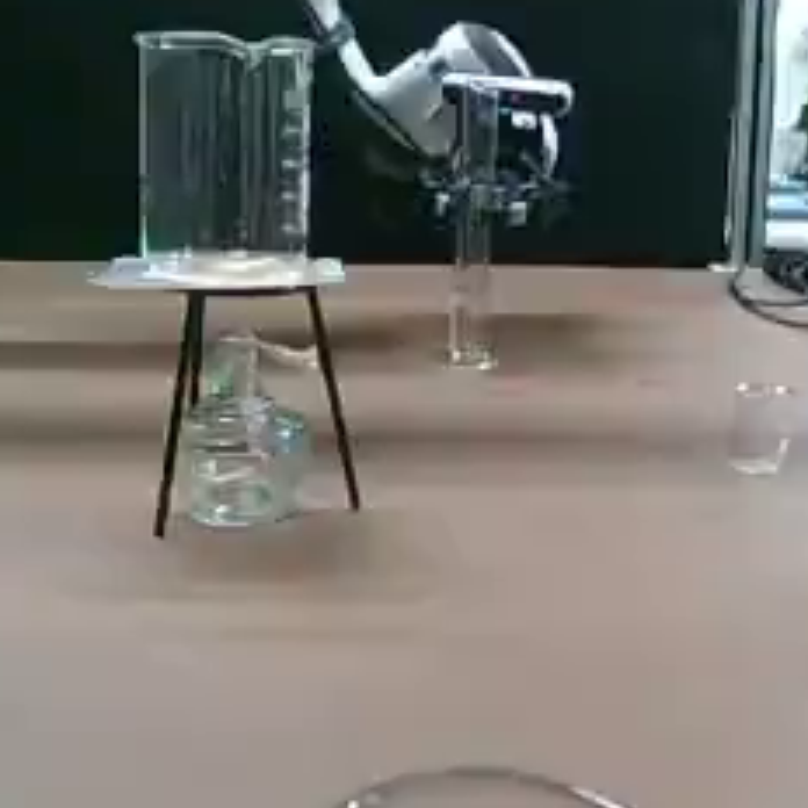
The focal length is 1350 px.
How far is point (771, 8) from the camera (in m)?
1.767
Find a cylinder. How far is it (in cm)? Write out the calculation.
Pixel: (224, 127)
Edge pixels: (141, 154), (308, 154)
Span in the image = 308 − 141 = 167 px
True span ≈ 8.6 cm
Depth = focal length × true span / span in the image = 1350 × 8.6 / 167 = 69.5 cm
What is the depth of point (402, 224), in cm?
186.3
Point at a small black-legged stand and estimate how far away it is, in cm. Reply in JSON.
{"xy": [186, 395], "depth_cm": 70.1}
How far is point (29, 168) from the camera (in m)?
1.846
